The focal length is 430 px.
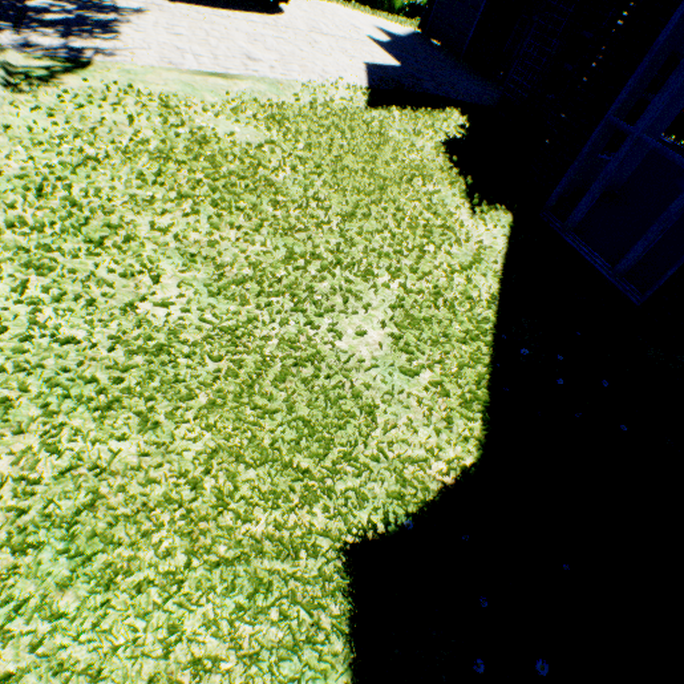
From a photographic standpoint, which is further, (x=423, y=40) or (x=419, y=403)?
(x=423, y=40)

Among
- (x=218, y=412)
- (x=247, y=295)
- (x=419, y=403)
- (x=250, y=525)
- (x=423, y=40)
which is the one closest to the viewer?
(x=250, y=525)

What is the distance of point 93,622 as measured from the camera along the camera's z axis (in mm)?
2953

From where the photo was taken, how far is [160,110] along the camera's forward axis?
776cm

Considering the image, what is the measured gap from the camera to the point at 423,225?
7062 millimetres

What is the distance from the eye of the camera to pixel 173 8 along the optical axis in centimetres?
1258

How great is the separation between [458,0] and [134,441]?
21.7 meters

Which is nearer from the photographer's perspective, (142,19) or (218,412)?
(218,412)

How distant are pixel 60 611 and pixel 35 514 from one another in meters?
0.74

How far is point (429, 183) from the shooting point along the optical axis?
836 cm

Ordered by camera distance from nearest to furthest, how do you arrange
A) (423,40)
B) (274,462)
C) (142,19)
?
(274,462) < (142,19) < (423,40)

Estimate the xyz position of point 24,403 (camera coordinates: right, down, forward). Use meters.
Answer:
(-2.80, 0.53, 3.85)

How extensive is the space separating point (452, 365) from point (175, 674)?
376 cm

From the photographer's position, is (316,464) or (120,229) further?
(120,229)

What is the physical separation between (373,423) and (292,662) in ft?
6.95

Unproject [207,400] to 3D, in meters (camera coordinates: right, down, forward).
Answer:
(-1.32, 0.57, 4.27)

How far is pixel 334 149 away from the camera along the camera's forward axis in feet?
27.7

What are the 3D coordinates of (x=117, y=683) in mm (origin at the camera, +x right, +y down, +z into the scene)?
(-1407, 2145, 2788)

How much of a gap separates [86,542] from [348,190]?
6.18 meters

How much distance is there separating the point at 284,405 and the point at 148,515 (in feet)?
4.97

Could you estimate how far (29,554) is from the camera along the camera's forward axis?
314 cm

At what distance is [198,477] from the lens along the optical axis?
3708 mm

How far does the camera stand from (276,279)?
5577 millimetres
